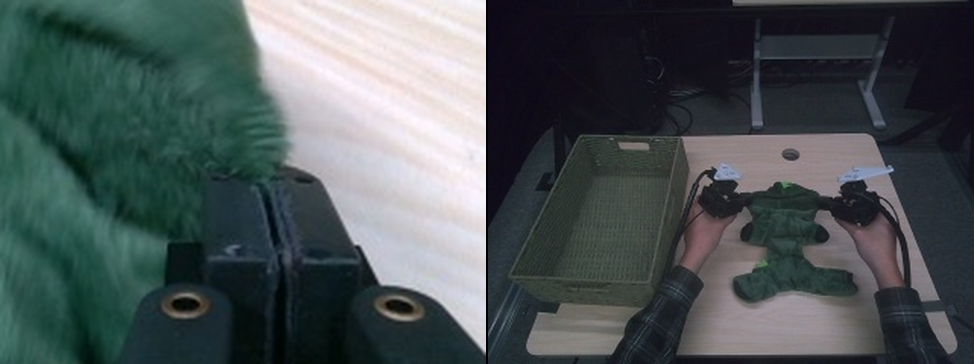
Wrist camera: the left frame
| the spot at pixel x=333, y=68 depth estimate (inches) | 10 |
| foreground pick, the spot at pixel x=214, y=30 vs the spot at pixel x=379, y=14 | spot at pixel x=214, y=30 |
| the spot at pixel x=174, y=36 depth from viewpoint (inches) | 5 |
| depth reading for the spot at pixel x=144, y=12 (inches) | 5 |
| range to the spot at pixel x=82, y=104 (inches) | 5 |
| distance from the spot at pixel x=430, y=349 to the spot at pixel x=144, y=12 (inches) | 4 |
